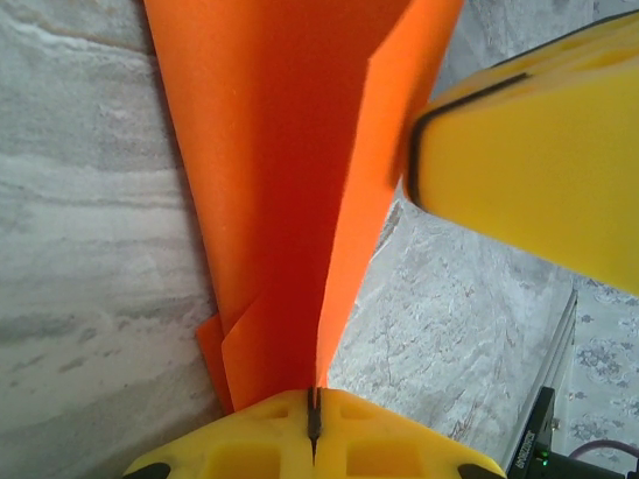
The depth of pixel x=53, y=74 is 54 mm.
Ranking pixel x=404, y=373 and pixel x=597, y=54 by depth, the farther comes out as pixel x=404, y=373.
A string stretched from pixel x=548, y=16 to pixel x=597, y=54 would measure 268 mm.
